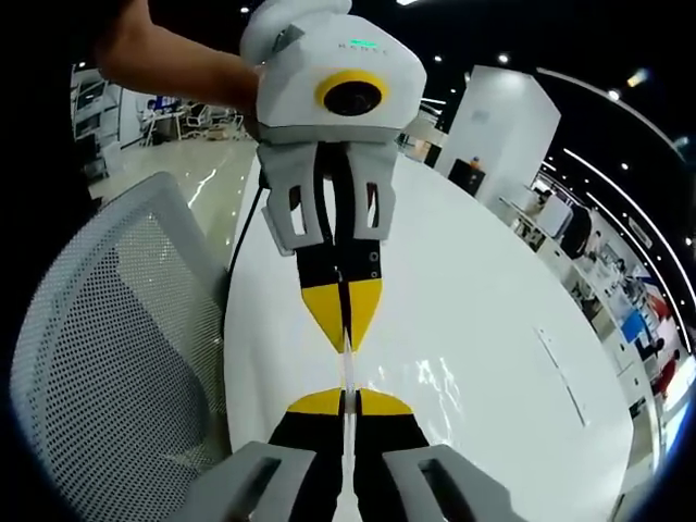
### depth from camera for the white pillar located at (496, 126)
175.2 centimetres

### What's the camera's distance to point (220, 353)?
22.7 centimetres

### What is the depth value of point (173, 207)?
19.7 centimetres

### Is point (362, 357) located more distant from the camera compared to point (448, 277)? (Y/N)
N

